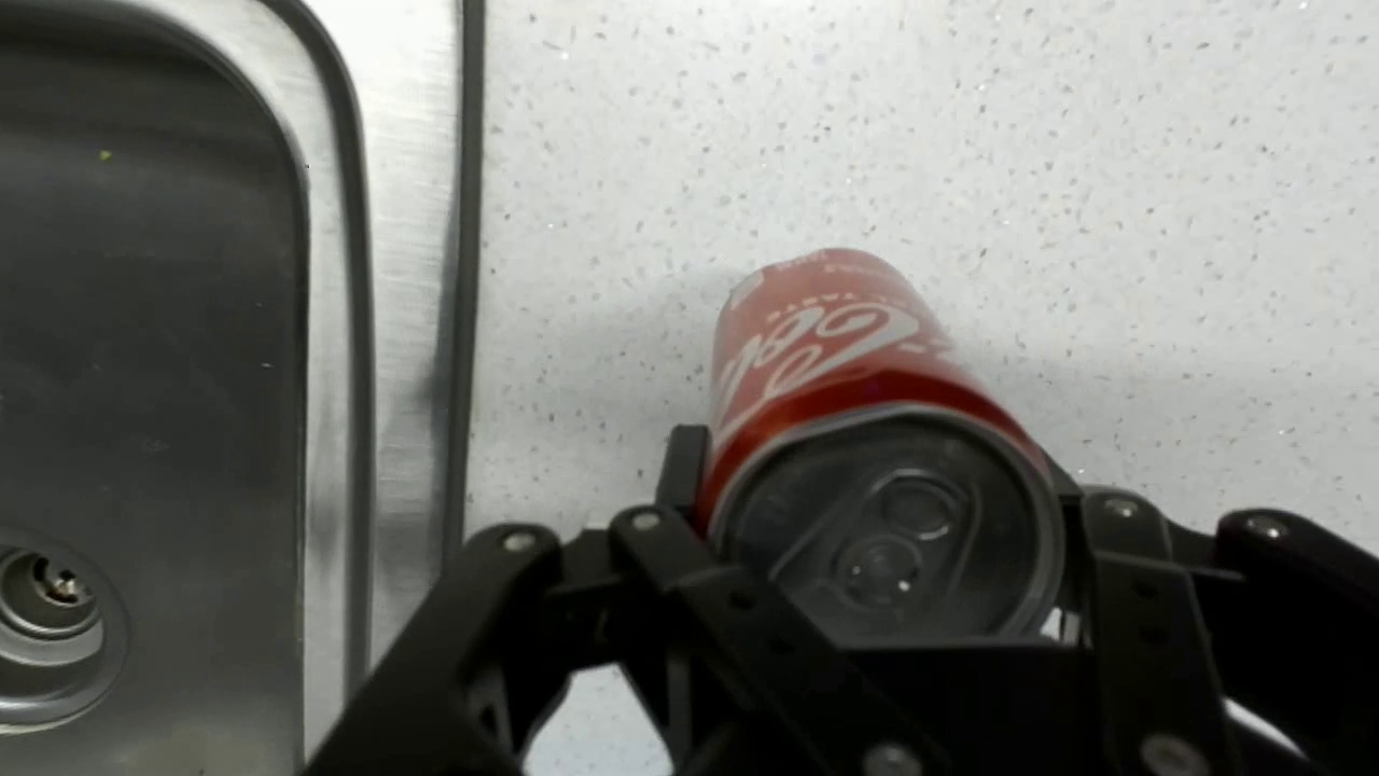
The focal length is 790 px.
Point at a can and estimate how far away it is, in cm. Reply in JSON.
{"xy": [878, 497], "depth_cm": 13.0}
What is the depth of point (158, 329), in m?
0.354
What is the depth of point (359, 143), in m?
0.228
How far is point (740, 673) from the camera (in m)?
0.082
